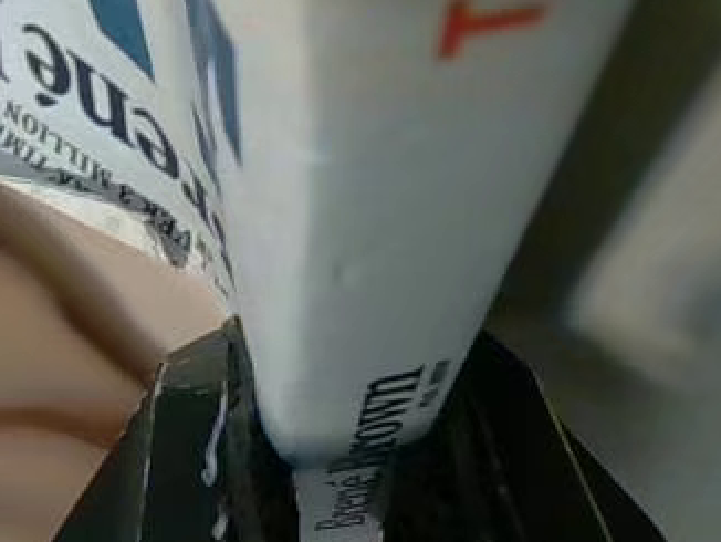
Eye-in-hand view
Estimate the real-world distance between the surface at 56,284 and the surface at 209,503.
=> About 5.4 inches apart.
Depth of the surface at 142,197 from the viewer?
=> I'd say 4.9 inches.
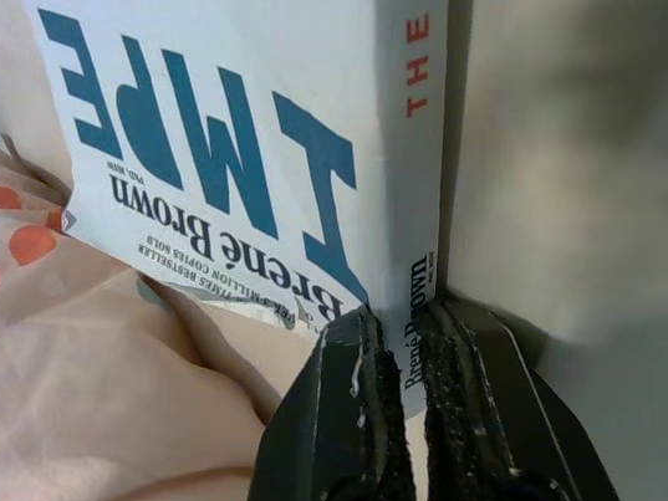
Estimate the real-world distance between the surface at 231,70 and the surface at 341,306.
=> About 2.1 inches apart.
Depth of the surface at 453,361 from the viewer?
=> I'd say 3.0 inches.
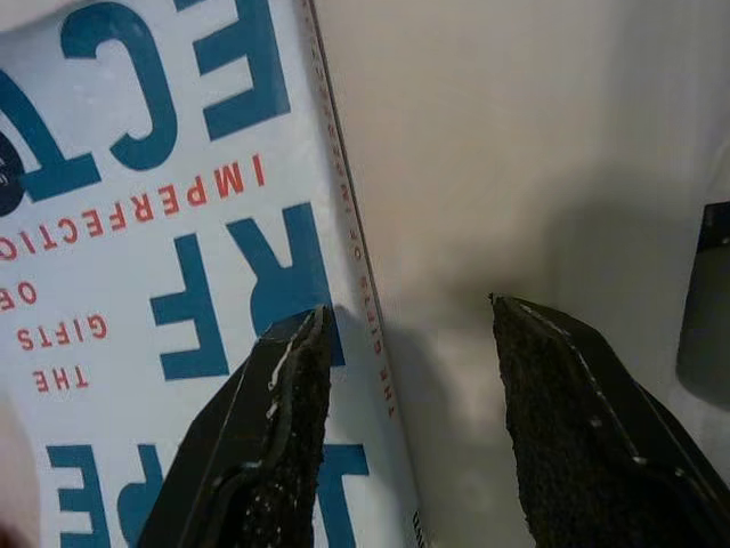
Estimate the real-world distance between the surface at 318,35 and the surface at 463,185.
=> About 1.9 inches apart.
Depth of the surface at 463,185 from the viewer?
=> I'd say 4.2 inches.
